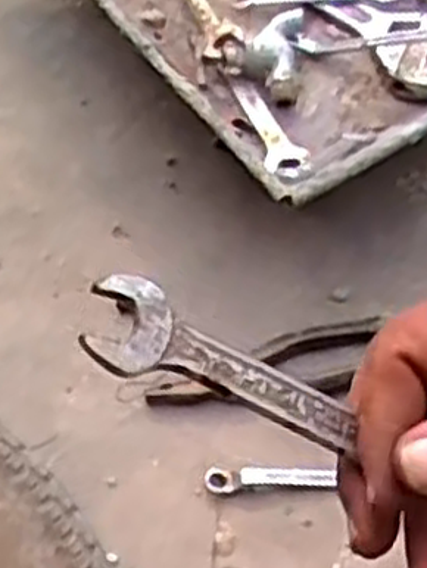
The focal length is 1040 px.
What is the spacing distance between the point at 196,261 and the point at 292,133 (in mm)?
135

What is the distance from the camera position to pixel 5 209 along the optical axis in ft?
2.552

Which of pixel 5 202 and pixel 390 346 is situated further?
pixel 5 202

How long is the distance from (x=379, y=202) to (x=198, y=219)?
0.441 ft

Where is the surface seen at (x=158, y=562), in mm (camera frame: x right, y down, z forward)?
(-35, 176, 651)

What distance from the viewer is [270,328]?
729mm

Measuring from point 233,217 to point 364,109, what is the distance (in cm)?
14.0

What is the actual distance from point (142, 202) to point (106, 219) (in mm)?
31

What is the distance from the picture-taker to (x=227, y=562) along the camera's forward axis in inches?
24.54

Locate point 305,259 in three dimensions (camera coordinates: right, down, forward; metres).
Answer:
(0.066, -0.017, 0.741)

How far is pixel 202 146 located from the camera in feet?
2.640

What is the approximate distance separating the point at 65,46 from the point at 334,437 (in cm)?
64.1

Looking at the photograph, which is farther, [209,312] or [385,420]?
[209,312]

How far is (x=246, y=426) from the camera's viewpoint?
663mm

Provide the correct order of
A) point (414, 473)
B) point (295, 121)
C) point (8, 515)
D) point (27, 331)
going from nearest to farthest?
point (414, 473)
point (8, 515)
point (27, 331)
point (295, 121)

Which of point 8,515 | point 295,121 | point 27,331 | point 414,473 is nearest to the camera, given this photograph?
point 414,473

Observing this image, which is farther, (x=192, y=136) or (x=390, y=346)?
(x=192, y=136)

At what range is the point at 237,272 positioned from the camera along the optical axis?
74.5 cm

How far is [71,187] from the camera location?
81.3cm

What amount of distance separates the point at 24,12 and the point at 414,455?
2.367 ft

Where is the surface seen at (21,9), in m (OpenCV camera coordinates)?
(-0.165, -0.236, 0.911)

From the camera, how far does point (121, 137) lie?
837 millimetres

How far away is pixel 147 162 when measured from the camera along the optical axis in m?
0.817
